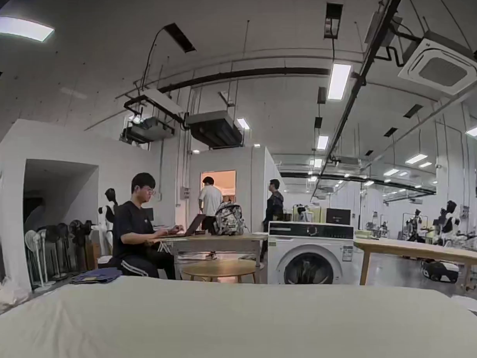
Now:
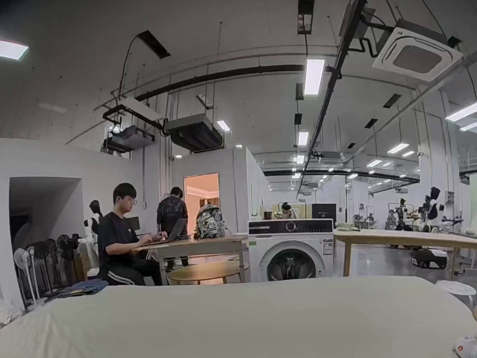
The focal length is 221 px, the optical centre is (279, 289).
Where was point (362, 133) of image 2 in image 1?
[381, 140]
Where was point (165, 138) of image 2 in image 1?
[185, 132]
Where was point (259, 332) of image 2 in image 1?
[286, 337]
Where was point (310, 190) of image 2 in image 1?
[325, 194]
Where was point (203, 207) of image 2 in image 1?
[223, 204]
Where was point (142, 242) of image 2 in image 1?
[158, 233]
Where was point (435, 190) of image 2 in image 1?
[451, 204]
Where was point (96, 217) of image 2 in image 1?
[111, 205]
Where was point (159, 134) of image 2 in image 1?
[179, 128]
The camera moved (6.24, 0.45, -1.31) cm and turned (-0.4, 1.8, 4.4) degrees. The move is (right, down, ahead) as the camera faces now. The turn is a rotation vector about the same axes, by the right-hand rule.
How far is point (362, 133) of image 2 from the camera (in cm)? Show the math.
In image 1: (381, 140)
Lens distortion: too large to triangulate
Depth by eye ≈ 719.5 cm
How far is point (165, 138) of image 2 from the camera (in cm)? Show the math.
In image 1: (185, 132)
Lens distortion: too large to triangulate
Depth by eye ≈ 496.8 cm
